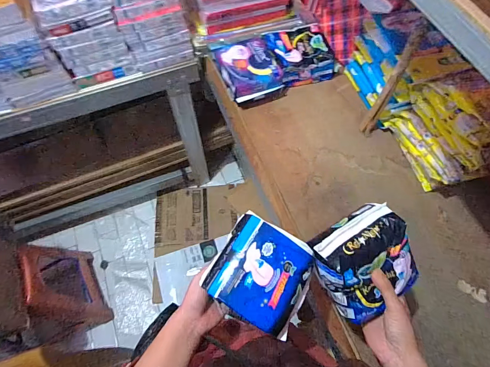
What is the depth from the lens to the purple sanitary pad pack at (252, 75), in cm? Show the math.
Opposite edges: (238, 42), (261, 98)
True span across the view ≈ 16.9 cm
Span in the image = √((261 - 238)² + (98 - 42)²) = 61 px
Focal length ≈ 310 px
Distance = focal length × true span / span in the image = 310 × 16.9 / 61 = 85.9 cm
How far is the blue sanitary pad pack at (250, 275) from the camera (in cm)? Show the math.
Opposite edges: (217, 253), (303, 303)
True span across the view ≈ 13.4 cm
Span in the image = √((303 - 217)² + (303 - 253)²) = 99 px
Distance = focal length × true span / span in the image = 310 × 13.4 / 99 = 42.0 cm
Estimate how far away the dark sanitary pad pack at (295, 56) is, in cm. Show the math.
Opposite edges: (262, 36), (336, 72)
True span across the view ≈ 23.6 cm
Span in the image = √((336 - 262)² + (72 - 36)²) = 82 px
Distance = focal length × true span / span in the image = 310 × 23.6 / 82 = 89.2 cm
